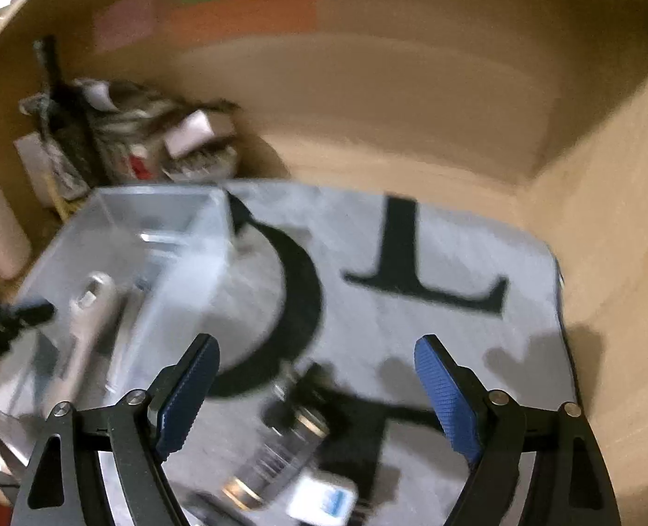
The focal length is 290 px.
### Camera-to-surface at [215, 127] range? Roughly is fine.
Around 31 centimeters

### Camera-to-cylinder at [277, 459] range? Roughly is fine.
Around 14 centimeters

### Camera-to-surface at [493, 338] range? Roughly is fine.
Around 22 centimeters

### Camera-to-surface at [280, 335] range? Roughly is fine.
Around 22 centimeters

